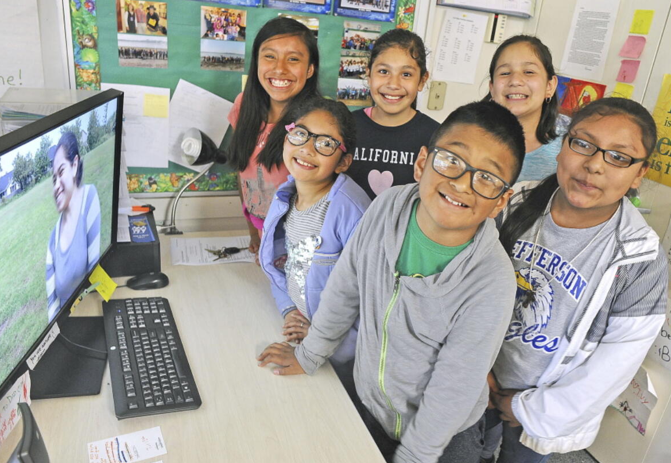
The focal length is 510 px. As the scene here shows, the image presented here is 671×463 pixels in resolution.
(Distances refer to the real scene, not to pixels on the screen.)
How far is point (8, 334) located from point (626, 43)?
2116 mm

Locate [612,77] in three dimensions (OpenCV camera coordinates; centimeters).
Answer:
(106, -59, 196)

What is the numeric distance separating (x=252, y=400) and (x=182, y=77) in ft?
4.01

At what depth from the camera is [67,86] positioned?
1.66 meters

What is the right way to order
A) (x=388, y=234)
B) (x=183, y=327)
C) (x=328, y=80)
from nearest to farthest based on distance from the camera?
(x=388, y=234), (x=183, y=327), (x=328, y=80)

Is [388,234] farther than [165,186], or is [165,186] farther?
[165,186]

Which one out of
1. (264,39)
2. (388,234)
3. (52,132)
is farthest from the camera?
(264,39)

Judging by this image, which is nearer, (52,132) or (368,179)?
(52,132)

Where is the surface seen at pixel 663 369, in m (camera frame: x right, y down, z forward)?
(1.11, 0.47, 1.73)

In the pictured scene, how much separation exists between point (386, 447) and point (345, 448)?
243mm

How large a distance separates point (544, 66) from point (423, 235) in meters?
0.90

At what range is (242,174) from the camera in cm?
178

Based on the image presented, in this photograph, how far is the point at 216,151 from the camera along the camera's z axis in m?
1.83

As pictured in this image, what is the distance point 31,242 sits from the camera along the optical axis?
838mm

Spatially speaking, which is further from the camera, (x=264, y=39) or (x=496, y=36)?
(x=496, y=36)

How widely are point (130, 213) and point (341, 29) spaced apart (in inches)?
41.2

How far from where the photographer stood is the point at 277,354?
118 cm

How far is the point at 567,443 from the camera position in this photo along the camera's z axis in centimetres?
126

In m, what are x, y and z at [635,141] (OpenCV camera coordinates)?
(0.65, -0.19, 1.10)

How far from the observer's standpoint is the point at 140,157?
1.84 m

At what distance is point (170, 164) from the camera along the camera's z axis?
1.89 meters

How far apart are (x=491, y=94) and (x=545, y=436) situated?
3.46ft

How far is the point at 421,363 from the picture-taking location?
3.44ft
